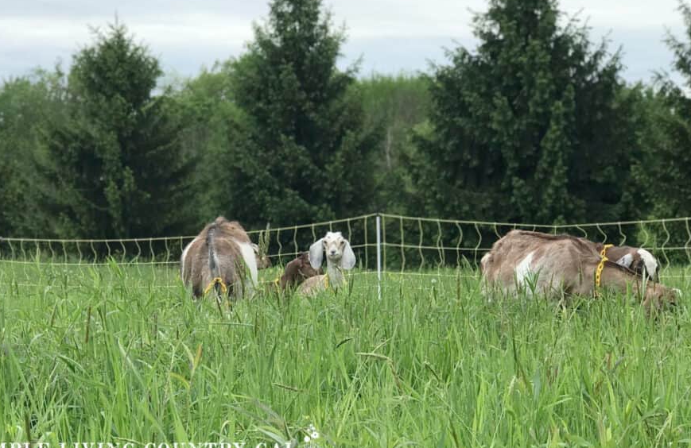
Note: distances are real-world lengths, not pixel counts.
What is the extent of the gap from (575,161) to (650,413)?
21.7 metres

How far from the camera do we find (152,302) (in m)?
5.02

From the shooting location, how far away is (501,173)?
24731 mm

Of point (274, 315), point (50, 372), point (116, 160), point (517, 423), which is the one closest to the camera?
point (517, 423)

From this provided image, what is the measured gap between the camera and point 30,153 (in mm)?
40426

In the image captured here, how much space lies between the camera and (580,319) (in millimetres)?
5503

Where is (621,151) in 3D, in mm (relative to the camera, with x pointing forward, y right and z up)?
(24265, 7332, 1933)

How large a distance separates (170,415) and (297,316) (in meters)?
1.28

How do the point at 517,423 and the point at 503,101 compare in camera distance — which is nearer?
the point at 517,423

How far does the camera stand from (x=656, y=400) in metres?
3.38

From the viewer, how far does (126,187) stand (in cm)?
2610

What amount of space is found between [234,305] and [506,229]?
20103mm

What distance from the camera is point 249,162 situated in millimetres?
25562

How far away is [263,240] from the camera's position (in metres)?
4.33

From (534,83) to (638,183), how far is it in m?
3.66

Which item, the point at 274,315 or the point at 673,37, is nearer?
the point at 274,315

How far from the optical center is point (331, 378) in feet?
12.2

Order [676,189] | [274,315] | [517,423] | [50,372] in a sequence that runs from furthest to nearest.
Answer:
[676,189], [274,315], [50,372], [517,423]

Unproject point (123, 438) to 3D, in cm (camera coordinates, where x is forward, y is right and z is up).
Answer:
(291, -70, -67)

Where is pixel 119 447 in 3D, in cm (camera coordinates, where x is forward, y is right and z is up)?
(294, -72, -71)

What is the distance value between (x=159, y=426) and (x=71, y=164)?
84.9 feet

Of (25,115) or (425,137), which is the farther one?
(25,115)

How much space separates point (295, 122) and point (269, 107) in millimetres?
943
